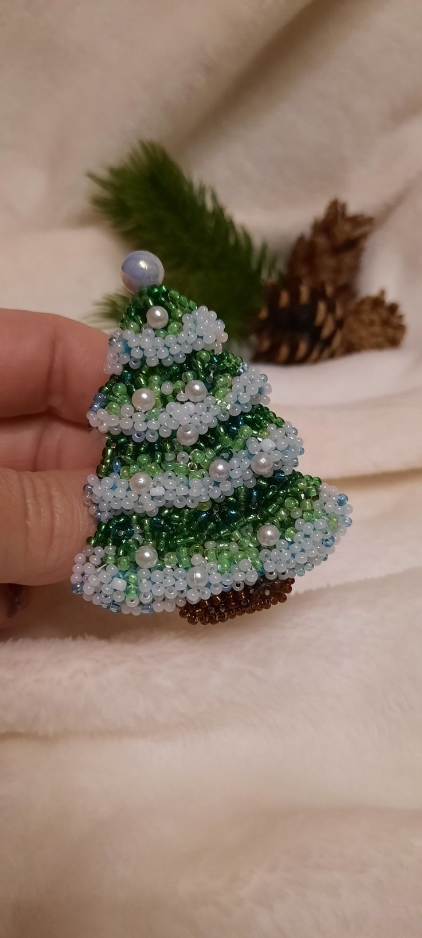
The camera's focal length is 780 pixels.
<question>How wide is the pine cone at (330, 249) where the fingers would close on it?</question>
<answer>Roughly 2.1 cm.</answer>
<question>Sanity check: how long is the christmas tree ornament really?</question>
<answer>Roughly 5.6 cm.</answer>
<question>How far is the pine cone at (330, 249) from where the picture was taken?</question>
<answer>Roughly 19.4 cm.</answer>
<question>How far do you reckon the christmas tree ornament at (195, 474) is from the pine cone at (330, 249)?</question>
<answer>Roughly 10.0 cm.</answer>
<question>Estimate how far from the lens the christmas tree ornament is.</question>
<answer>Roughly 11.6 cm.</answer>
